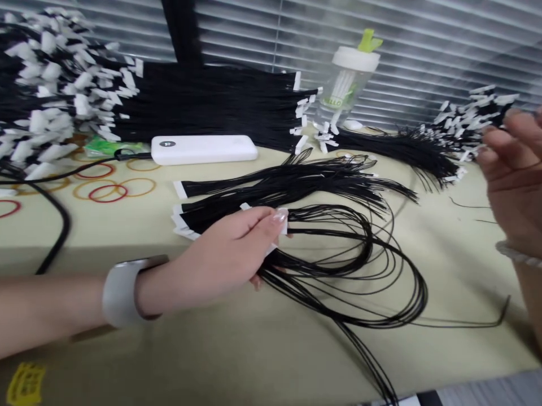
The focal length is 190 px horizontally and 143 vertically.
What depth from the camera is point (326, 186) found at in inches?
11.09

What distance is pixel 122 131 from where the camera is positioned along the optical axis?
0.297m

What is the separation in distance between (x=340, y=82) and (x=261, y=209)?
0.413m

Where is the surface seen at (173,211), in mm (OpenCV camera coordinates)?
(-110, 12, 220)

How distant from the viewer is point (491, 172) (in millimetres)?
153

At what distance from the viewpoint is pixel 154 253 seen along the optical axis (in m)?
0.177

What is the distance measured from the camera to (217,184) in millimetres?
263

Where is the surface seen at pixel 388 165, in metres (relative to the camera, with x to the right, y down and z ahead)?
(0.241, -0.103, 0.358)

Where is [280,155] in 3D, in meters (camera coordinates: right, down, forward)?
(0.018, -0.118, 0.344)

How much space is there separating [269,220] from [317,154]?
0.896ft

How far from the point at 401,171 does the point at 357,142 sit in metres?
0.117

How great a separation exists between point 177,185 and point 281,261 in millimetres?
182

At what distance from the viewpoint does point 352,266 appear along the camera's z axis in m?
0.179

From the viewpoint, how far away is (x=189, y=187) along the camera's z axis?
25.1 centimetres

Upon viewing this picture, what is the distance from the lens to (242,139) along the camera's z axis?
318 millimetres

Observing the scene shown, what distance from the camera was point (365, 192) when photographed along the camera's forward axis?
0.288m
